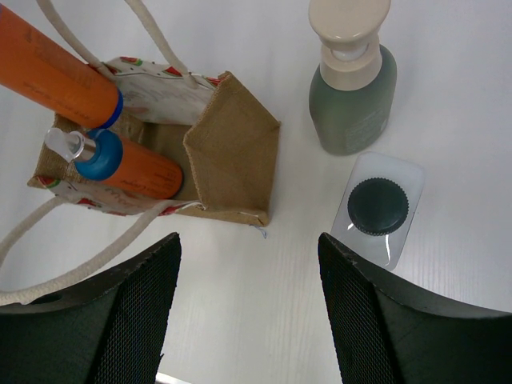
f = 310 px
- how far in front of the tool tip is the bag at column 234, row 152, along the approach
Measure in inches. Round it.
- 6 inches in the pointing direction.
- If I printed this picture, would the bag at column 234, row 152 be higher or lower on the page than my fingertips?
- The bag at column 234, row 152 is higher in the picture.
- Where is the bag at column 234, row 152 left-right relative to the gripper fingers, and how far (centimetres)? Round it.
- Approximately 2 centimetres left.
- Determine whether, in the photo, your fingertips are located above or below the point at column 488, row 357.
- The fingertips appear above the point at column 488, row 357 in the photo.
